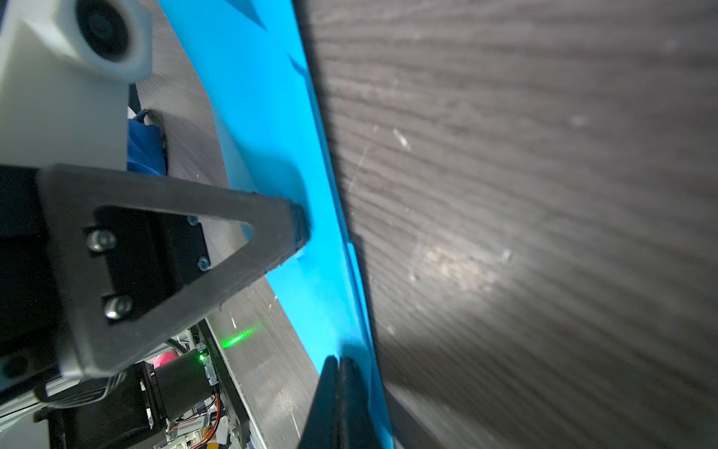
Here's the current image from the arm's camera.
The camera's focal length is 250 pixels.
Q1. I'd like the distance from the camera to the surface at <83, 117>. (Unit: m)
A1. 0.101 meters

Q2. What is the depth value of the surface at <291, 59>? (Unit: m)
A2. 0.070 meters

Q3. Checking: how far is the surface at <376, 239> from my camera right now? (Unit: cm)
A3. 6.9 centimeters

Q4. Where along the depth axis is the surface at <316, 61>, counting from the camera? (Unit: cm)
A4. 6.8 centimeters

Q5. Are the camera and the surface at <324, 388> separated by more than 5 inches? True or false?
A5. false

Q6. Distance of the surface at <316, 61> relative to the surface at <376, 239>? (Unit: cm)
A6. 4.8 centimeters

